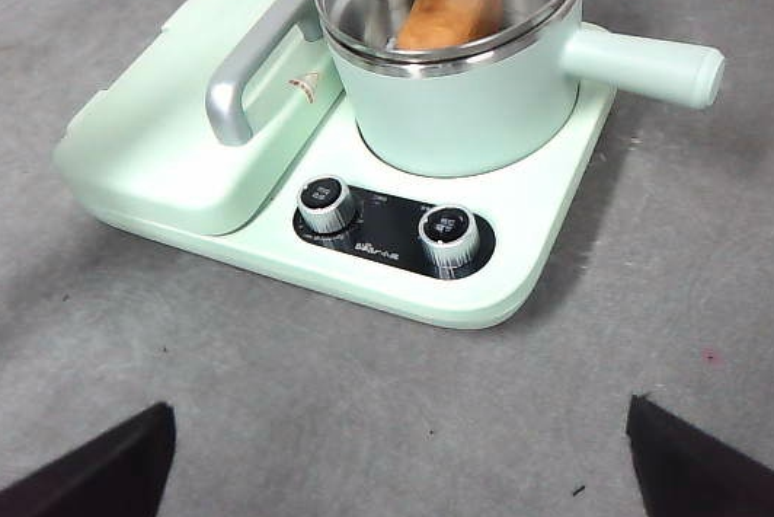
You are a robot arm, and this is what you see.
how far to the orange-brown potato seen at (448, 6) from the fingertips
Answer in m. -> 0.312 m.
Euclidean distance, fingertips → the steamer seen at (460, 101), in m? -> 0.270 m.
